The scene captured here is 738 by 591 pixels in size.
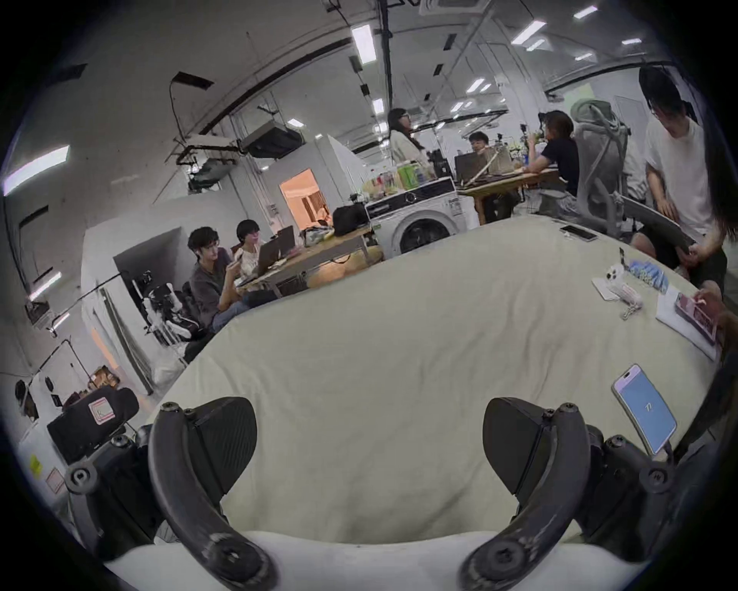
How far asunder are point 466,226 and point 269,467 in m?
1.523

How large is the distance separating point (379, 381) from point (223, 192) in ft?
22.720

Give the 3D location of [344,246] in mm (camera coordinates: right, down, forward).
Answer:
(-159, -320, 1378)

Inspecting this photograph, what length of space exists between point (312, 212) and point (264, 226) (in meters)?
1.487

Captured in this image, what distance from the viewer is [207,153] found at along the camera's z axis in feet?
12.154

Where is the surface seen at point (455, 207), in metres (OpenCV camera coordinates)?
(0.548, -0.561, 1.246)

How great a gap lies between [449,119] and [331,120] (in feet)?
14.078

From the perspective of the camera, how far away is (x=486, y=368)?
337mm

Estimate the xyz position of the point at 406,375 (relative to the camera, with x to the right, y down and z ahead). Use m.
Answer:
(0.074, 0.157, 0.406)

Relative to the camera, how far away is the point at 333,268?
192.3 cm

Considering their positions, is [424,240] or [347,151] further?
[347,151]

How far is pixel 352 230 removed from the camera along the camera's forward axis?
1.332 metres

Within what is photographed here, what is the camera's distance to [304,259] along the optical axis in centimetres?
135.5

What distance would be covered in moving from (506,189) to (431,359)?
4.372 ft

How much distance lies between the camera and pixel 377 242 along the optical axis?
1.437 m

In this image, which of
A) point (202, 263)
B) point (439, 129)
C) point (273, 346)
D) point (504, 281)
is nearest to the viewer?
point (504, 281)

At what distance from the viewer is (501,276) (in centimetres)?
55.7

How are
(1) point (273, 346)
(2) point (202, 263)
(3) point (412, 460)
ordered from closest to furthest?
(3) point (412, 460) < (1) point (273, 346) < (2) point (202, 263)

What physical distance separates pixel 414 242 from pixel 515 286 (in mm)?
976

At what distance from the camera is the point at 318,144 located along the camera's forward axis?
5.154 meters

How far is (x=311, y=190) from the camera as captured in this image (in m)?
5.804

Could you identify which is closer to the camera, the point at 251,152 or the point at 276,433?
the point at 276,433

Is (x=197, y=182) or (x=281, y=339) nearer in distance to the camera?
(x=281, y=339)
